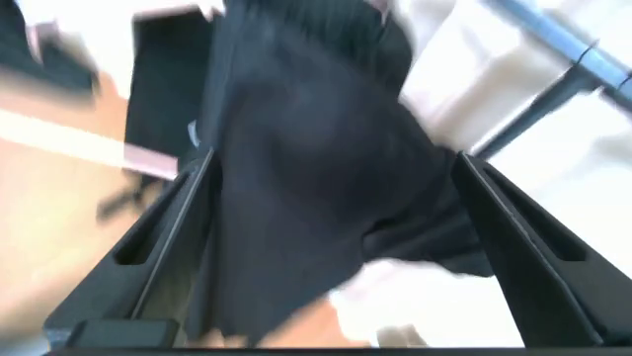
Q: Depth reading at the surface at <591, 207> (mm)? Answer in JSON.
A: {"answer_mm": 510}
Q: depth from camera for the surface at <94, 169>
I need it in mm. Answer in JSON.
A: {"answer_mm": 1134}
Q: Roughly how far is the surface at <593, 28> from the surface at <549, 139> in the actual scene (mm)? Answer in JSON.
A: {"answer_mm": 200}
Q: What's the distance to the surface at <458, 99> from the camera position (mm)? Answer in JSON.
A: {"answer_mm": 578}
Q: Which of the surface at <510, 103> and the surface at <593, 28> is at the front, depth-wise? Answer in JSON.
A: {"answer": "surface at <593, 28>"}
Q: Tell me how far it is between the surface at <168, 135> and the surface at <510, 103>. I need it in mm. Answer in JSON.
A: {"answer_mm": 591}
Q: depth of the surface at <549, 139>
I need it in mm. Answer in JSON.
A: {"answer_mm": 544}
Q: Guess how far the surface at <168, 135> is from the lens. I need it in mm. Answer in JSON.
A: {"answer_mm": 583}
